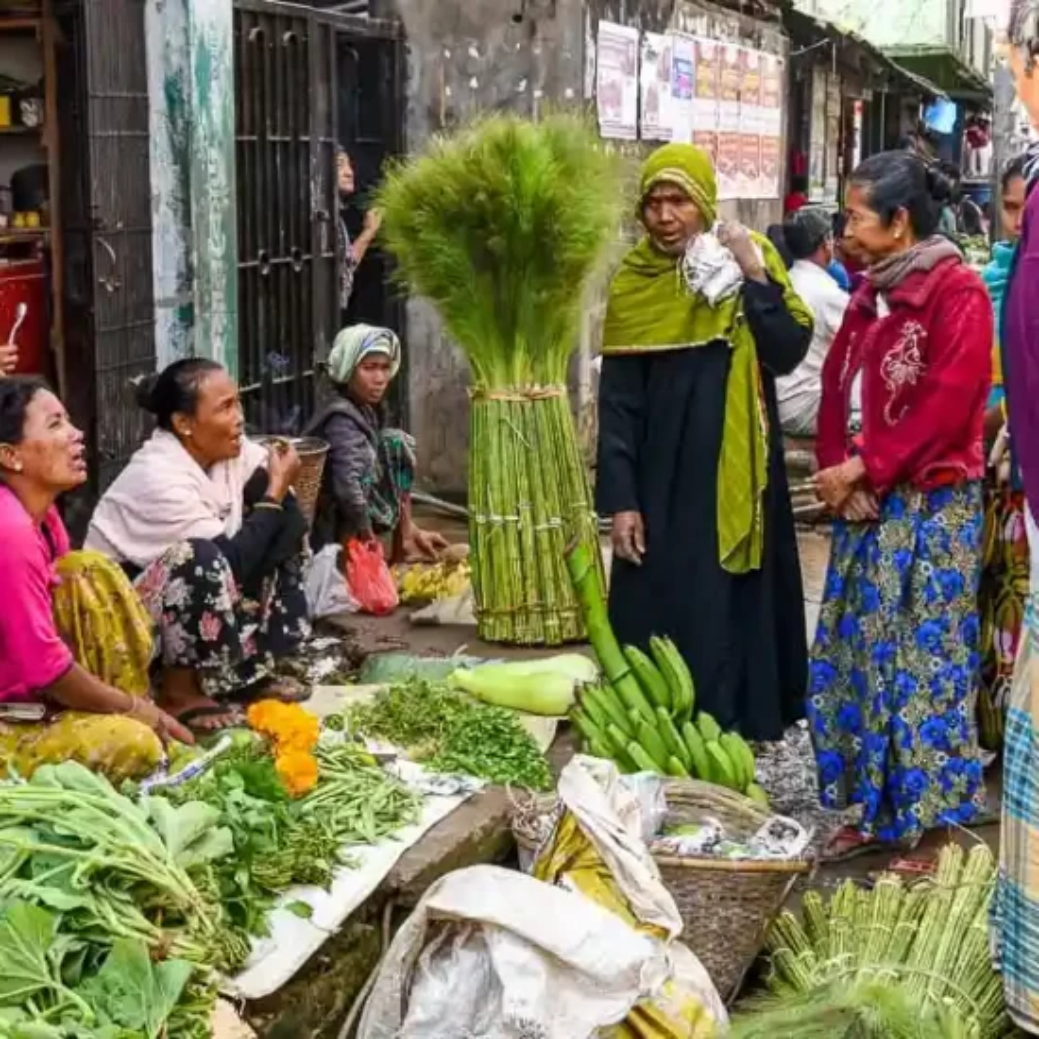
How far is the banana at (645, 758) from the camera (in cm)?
444.9
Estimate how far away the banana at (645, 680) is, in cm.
482.4
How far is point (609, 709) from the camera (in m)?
4.750
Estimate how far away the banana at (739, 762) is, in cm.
449.2
